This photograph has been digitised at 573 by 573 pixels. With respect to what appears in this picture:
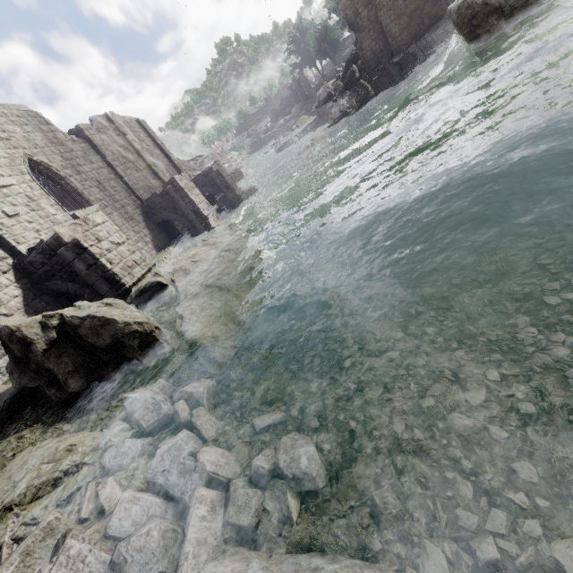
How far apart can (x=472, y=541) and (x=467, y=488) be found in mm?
373

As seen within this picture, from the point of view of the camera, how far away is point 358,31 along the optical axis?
2888cm

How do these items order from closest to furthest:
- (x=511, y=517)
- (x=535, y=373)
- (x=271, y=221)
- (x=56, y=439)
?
1. (x=511, y=517)
2. (x=535, y=373)
3. (x=56, y=439)
4. (x=271, y=221)

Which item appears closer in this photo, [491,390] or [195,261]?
[491,390]

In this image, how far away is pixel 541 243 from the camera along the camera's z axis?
433 centimetres

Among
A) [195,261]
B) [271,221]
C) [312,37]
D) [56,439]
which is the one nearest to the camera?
[56,439]

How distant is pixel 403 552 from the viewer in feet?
7.58

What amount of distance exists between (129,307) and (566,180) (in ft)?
30.5

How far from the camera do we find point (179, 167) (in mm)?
27531

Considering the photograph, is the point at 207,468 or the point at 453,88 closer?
the point at 207,468

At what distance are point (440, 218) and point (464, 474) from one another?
5304 mm

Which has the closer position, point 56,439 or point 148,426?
point 148,426

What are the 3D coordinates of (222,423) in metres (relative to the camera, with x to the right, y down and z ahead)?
(-0.97, 2.06, 4.33)

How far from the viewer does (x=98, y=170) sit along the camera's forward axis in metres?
17.4

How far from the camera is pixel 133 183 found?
64.4 ft

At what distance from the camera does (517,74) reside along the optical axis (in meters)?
10.3

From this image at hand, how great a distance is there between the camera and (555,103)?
7.70 m

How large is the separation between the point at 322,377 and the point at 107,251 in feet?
33.0

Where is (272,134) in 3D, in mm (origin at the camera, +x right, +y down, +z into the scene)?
(-3133, -34264, 64688)

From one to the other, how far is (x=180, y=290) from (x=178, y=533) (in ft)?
23.0

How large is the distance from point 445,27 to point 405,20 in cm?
572

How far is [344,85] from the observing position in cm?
3259

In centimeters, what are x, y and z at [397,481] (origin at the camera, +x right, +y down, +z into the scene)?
(107, 187, 275)
